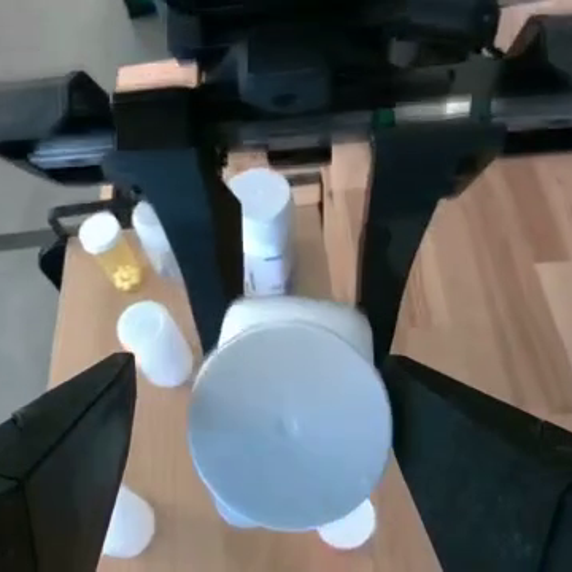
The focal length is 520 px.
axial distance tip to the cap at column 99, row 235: 0.224 meters.
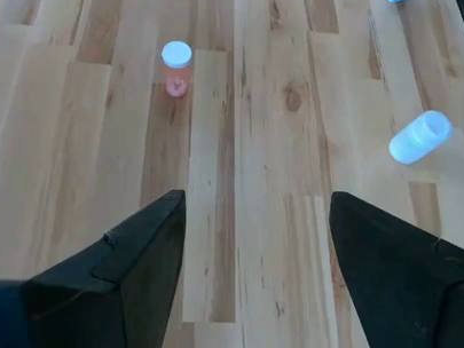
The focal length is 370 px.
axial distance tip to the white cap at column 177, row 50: 0.252 meters.
